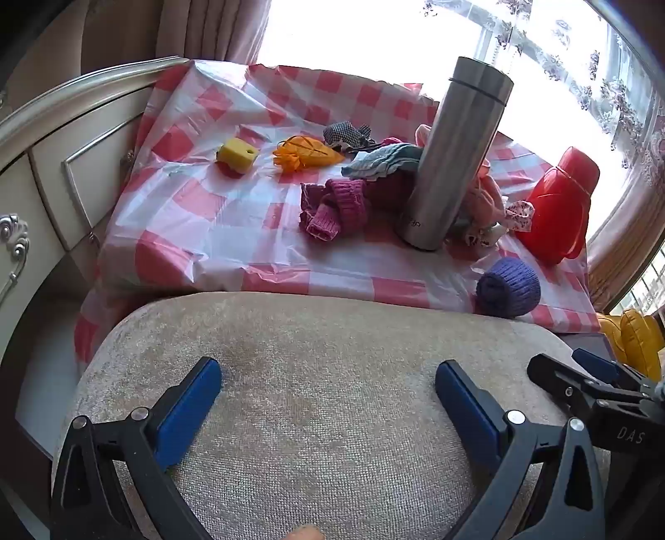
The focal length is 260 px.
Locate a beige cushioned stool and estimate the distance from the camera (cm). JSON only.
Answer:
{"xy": [324, 415], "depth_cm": 9.7}

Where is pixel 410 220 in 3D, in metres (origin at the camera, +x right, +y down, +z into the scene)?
(0.091, -0.074, 0.270)

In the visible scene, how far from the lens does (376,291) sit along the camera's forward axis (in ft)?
0.739

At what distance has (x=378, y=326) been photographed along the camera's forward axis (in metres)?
0.153

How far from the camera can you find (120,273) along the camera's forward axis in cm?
18.9

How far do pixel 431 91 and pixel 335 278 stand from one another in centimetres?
72.7

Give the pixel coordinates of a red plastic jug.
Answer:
[557, 203]

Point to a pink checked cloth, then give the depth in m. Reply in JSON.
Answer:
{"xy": [199, 232], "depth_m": 0.235}

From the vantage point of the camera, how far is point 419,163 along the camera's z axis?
241 mm

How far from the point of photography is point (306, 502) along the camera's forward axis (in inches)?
2.42

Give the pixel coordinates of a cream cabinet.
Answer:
[50,178]

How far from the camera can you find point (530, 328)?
0.568 feet

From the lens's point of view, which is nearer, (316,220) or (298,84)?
(316,220)

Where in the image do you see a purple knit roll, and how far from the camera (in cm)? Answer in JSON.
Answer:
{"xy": [508, 286], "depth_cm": 20.1}

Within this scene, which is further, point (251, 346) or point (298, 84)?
point (298, 84)

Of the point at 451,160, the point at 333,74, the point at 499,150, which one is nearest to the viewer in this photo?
the point at 451,160

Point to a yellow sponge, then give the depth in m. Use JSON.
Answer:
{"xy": [237, 155], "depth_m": 0.307}

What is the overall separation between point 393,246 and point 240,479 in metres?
0.260

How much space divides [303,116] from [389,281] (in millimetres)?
515

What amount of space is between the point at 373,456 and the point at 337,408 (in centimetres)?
2.7

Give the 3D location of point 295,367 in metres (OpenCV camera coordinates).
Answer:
(-0.016, 0.038, 0.118)

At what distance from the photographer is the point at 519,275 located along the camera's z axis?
208 millimetres

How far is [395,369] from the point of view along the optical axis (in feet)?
0.398
